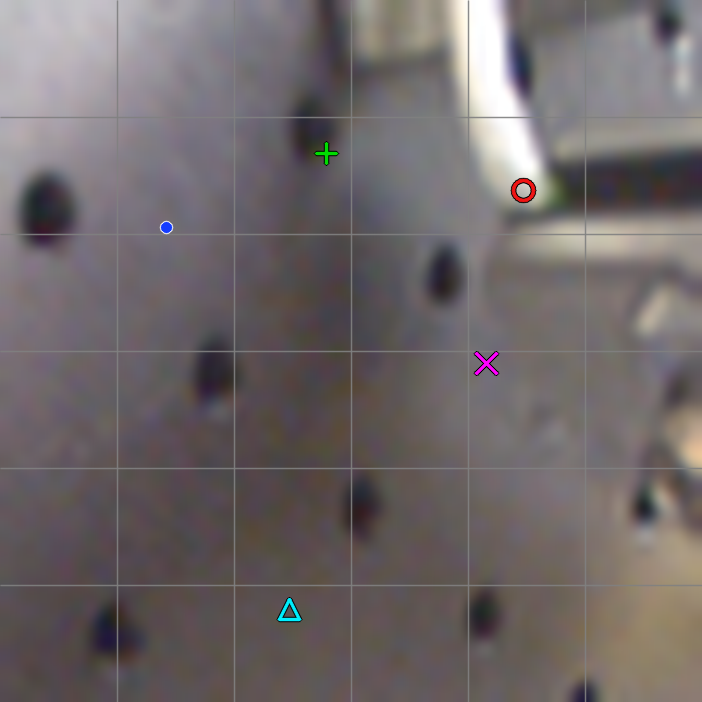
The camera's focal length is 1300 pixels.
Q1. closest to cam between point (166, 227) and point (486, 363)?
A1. point (166, 227)

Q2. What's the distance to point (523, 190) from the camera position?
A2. 14.3 cm

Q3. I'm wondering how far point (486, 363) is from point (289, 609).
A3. 3.8 cm

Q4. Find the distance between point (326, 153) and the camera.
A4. 15.4 cm

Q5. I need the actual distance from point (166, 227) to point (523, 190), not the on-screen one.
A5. 3.9 cm

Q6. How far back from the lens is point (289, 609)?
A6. 15.3 cm

